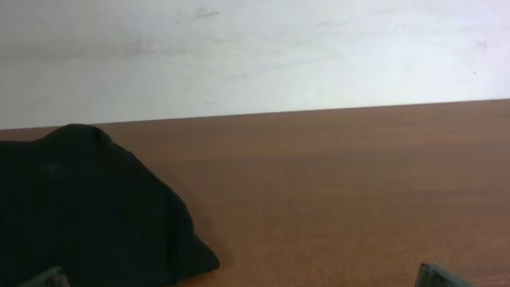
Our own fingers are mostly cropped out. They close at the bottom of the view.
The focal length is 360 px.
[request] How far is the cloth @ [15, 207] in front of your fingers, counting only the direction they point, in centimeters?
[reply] Approx. 16.5cm.
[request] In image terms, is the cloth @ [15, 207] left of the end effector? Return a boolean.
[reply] true
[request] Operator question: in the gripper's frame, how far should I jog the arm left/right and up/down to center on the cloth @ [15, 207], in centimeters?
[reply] Left by 18.5cm; down by 8.8cm.
